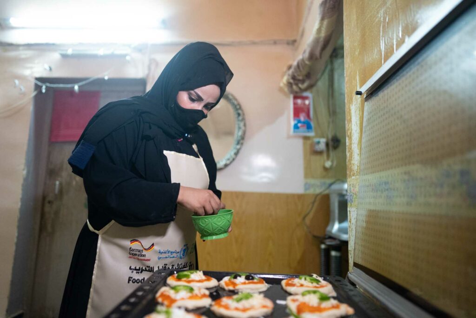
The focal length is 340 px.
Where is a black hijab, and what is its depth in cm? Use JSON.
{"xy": [158, 100], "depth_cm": 103.9}
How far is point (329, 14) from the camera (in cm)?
126.0
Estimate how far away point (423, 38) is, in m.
0.60
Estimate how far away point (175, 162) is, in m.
0.99
